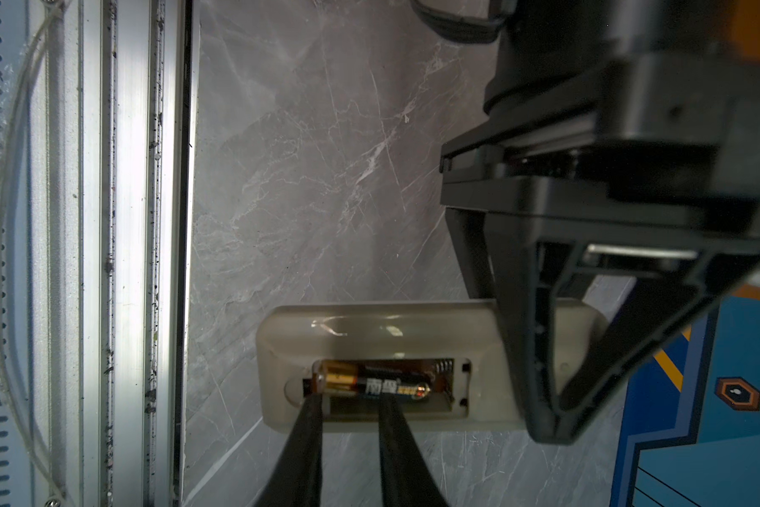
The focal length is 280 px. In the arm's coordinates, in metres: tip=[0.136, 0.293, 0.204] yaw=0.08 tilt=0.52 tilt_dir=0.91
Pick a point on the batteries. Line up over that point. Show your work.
Batteries: at (377, 385)
Going straight down, the gripper lands at: (348, 399)
Gap right in the picture ≈ 0.009 m
Gap up in the picture ≈ 0.004 m
Picture right, in the arm's axes = (cos(yaw), sin(yaw)) = (cos(0.08), sin(0.08)) = (0.997, 0.080)
Picture up, in the arm's axes = (-sin(yaw), cos(yaw)) = (-0.080, 0.997)
Move = gap right × picture right + gap up × picture up = 0.009 × (0.997, 0.080) + 0.004 × (-0.080, 0.997) = (0.009, 0.005) m
Goal = tip + move = (0.136, 0.293) + (0.009, 0.005) = (0.145, 0.298) m
Length of the move = √(0.009² + 0.005²) = 0.010 m
Lined up to begin with (within 0.02 m)? 0.010 < 0.02, so yes
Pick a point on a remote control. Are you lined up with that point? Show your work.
Remote control: at (377, 334)
Going straight down, the gripper lands at: (348, 399)
Gap right in the picture ≈ 0.011 m
Gap up in the picture ≈ 0.021 m
Picture right, in the arm's axes = (cos(yaw), sin(yaw)) = (cos(0.08), sin(0.08)) = (0.997, 0.080)
Picture up, in the arm's axes = (-sin(yaw), cos(yaw)) = (-0.080, 0.997)
Move = gap right × picture right + gap up × picture up = 0.011 × (0.997, 0.080) + 0.021 × (-0.080, 0.997) = (0.009, 0.022) m
Goal = tip + move = (0.136, 0.293) + (0.009, 0.022) = (0.145, 0.315) m
Length of the move = √(0.009² + 0.022²) = 0.024 m
Lined up (within 0.02 m)? 0.024 ≥ 0.02, so no
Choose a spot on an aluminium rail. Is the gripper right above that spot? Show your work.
Aluminium rail: at (136, 220)
Going straight down, the gripper lands at: (348, 399)
Gap right in the picture ≈ -0.111 m
Gap up in the picture ≈ 0.057 m
Picture right, in the arm's axes = (cos(yaw), sin(yaw)) = (cos(0.08), sin(0.08)) = (0.997, 0.080)
Picture up, in the arm's axes = (-sin(yaw), cos(yaw)) = (-0.080, 0.997)
Move = gap right × picture right + gap up × picture up = -0.111 × (0.997, 0.080) + 0.057 × (-0.080, 0.997) = (-0.115, 0.048) m
Goal = tip + move = (0.136, 0.293) + (-0.115, 0.048) = (0.021, 0.341) m
Length of the move = √((-0.115)² + 0.048²) = 0.125 m
Lined up (within 0.02 m)? 0.125 ≥ 0.02, so no
